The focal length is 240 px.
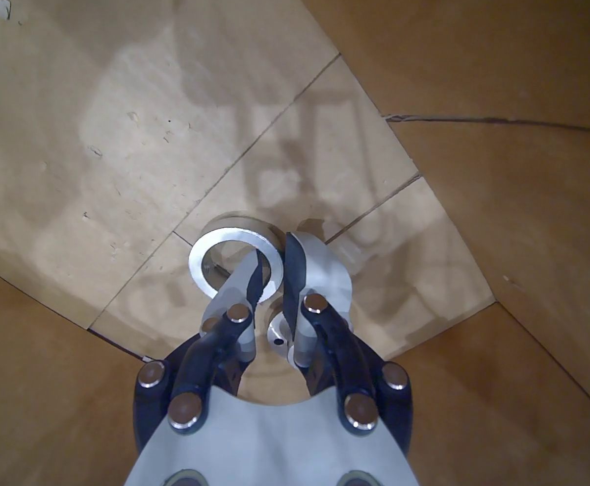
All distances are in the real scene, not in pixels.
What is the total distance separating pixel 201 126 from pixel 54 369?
0.561 ft

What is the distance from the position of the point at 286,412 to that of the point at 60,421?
0.15 m

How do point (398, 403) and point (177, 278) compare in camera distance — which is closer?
point (398, 403)

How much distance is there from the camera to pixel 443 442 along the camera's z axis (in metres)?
0.13

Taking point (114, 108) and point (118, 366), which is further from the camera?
point (118, 366)

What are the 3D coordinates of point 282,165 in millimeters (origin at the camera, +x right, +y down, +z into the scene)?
(-7, -37, 119)

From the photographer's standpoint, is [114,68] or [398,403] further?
[114,68]

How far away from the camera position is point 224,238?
0.408ft

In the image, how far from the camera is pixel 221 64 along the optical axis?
9.6cm

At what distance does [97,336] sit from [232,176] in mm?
154

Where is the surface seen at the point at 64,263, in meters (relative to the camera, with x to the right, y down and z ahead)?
(-0.138, 0.013, 0.132)

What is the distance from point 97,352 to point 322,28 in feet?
0.77

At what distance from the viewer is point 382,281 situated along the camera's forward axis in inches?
6.09

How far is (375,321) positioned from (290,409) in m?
0.12

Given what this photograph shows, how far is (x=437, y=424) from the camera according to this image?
140 mm

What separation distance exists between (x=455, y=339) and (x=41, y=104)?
0.27 meters

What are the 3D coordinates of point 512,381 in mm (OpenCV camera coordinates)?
(122, 78, 131)

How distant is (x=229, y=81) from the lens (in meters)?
0.10

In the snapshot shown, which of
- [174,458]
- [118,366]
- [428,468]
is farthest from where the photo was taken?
[118,366]

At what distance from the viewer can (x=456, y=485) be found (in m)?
0.12

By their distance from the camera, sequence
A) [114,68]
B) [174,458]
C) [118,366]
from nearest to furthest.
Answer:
1. [174,458]
2. [114,68]
3. [118,366]

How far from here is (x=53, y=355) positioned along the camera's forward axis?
13.7 cm

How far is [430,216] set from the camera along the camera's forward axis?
0.446ft
